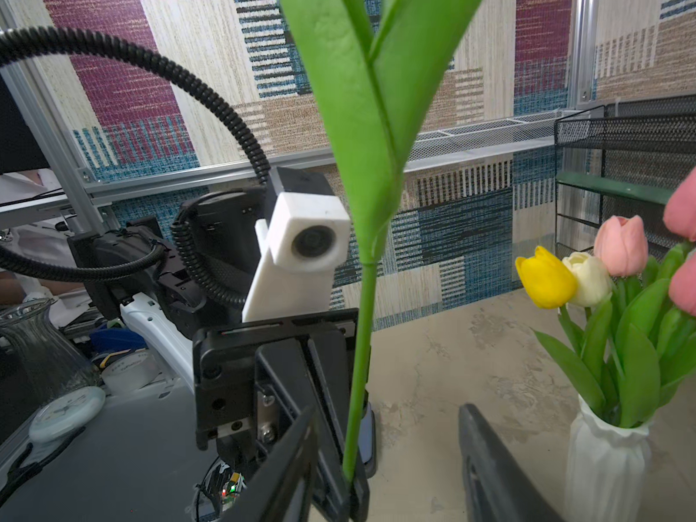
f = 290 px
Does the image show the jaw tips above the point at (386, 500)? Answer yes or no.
Yes.
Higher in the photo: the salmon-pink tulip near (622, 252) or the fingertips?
The salmon-pink tulip near (622, 252).
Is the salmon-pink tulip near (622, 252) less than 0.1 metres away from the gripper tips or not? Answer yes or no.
No.
